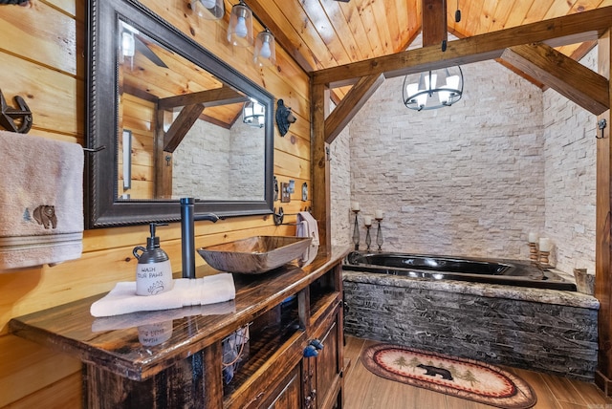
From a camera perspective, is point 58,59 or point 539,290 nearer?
point 58,59

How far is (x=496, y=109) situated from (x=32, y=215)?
4.47m

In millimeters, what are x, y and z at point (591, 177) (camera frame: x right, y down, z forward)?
(2490, -238, 2434)

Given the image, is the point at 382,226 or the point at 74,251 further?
the point at 382,226

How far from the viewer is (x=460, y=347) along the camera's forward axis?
2.30 metres

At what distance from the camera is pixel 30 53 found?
0.74 meters

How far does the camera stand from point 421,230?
3.95m

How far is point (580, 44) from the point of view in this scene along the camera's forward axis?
2.51m

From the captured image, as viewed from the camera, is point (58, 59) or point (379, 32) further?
point (379, 32)

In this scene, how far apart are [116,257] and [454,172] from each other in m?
3.95

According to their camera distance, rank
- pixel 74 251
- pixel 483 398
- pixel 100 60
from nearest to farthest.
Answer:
pixel 74 251
pixel 100 60
pixel 483 398

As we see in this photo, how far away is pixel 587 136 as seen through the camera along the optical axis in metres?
2.52

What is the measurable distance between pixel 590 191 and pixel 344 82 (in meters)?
2.36

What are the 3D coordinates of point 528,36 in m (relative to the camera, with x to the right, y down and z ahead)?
(1.55, -1.17, 1.94)

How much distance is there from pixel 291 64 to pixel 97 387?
2.20m

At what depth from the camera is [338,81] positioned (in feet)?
8.14

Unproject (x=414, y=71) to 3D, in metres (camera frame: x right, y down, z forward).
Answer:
(0.89, -1.10, 2.29)

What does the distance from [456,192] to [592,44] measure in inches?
74.8

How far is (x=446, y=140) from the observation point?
3834 mm

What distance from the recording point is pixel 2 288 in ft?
2.21

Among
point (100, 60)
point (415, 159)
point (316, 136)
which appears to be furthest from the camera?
point (415, 159)

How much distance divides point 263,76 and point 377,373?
7.50ft

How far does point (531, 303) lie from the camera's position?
209cm
